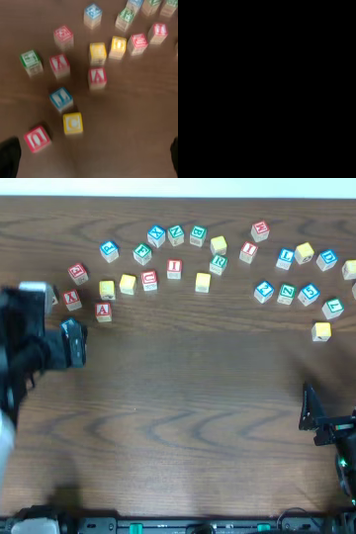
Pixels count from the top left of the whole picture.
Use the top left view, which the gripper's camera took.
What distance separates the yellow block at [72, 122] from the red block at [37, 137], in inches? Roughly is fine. around 2 inches
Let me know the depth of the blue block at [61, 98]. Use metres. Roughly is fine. around 0.27 metres
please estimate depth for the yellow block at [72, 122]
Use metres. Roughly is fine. around 0.26 metres
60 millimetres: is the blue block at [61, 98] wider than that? nope
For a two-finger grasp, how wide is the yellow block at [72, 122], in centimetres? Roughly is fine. around 3 centimetres
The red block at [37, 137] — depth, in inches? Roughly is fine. around 10 inches
